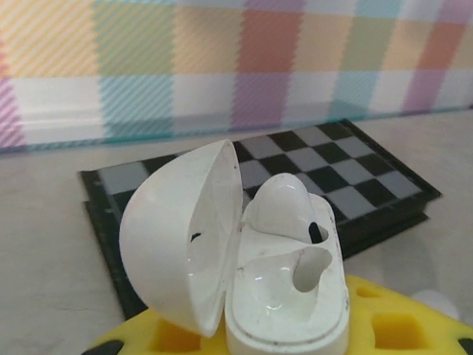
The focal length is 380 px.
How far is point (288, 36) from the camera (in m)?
0.531
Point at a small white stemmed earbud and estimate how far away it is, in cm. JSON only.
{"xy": [282, 212], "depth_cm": 7.7}
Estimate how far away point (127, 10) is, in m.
0.419
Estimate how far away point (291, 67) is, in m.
0.564
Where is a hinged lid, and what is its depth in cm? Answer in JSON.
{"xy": [181, 217], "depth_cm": 5.7}
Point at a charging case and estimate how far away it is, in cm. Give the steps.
Pixel: (202, 260)
Edge pixels: (150, 177), (346, 350)
Apparent span = √((346 − 150)² + (350 − 177)²) = 261 px
Actual span ≈ 4.3 cm
Depth = focal length × actual span ÷ apparent span = 380 × 4.3 ÷ 261 = 6.3 cm
